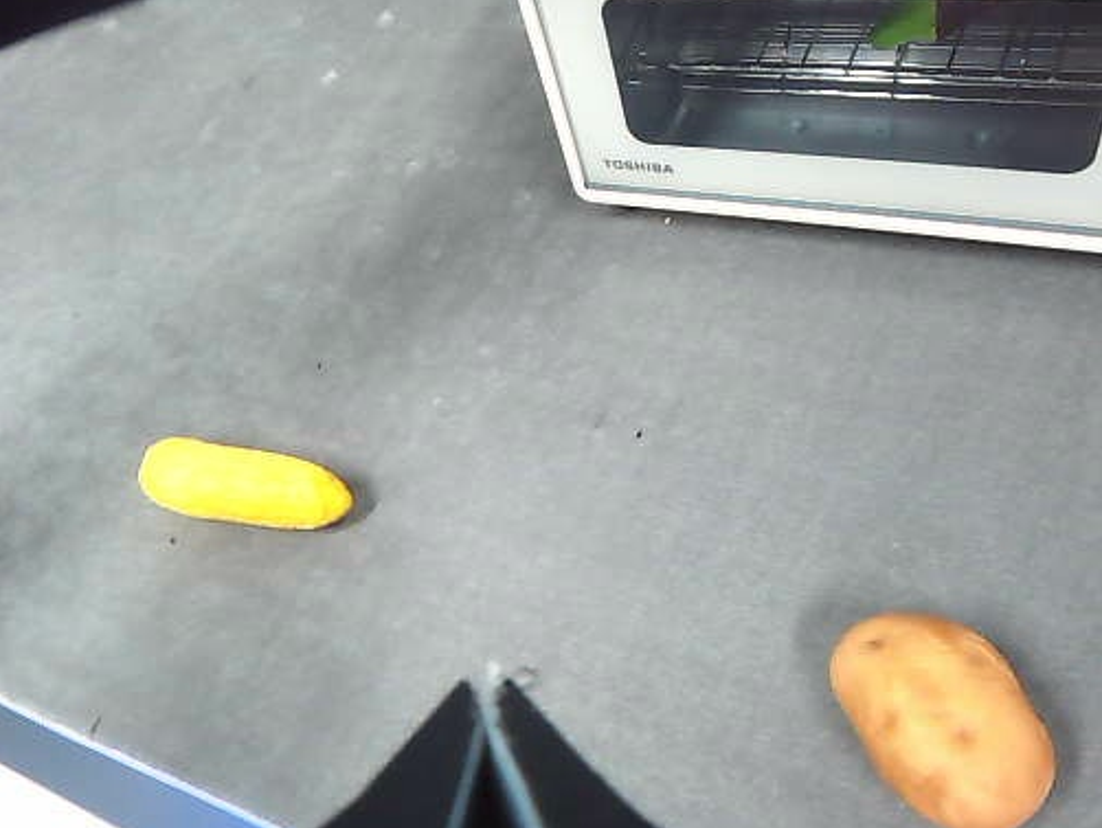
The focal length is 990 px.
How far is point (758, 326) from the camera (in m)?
0.537
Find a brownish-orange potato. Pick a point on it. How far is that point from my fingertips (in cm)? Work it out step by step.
Where the fingertips would meet: at (488, 704), depth ≈ 13.4 cm
Brownish-orange potato: at (942, 714), depth ≈ 36.0 cm
Forward = object depth - fingertip depth = 36.0 - 13.4 = 22.6 cm
Right of the fingertips ≈ 16.4 cm
Down from the fingertips ≈ 4.7 cm
Straight-line distance = sqrt(forward^2 + right^2 + down^2) = sqrt(22.6^2 + 16.4^2 + 4.7^2) = 28.3 cm
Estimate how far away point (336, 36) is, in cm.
79.3
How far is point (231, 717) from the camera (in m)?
0.514
